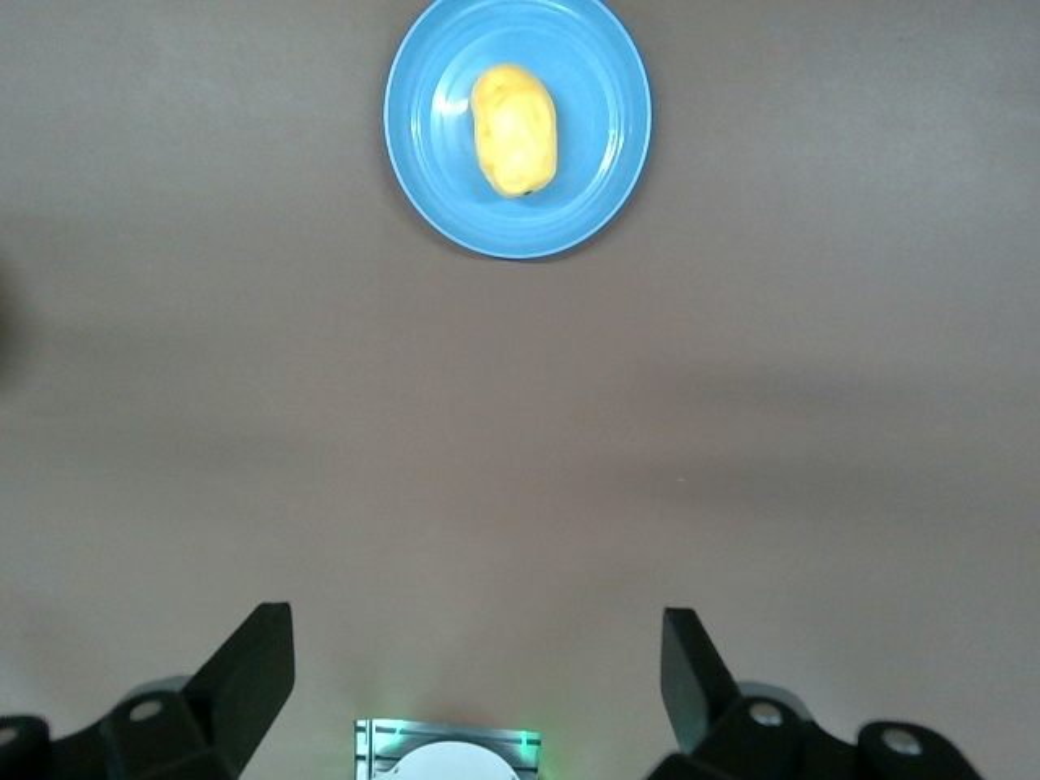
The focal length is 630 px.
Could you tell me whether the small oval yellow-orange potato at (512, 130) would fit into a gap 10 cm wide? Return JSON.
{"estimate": true}

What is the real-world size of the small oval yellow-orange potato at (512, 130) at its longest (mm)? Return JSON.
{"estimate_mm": 89}

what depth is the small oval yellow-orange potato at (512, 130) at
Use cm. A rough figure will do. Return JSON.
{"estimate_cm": 44}

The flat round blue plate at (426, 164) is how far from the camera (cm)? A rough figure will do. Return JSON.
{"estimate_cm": 49}

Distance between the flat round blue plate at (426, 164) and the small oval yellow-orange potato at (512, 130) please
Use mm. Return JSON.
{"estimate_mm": 82}

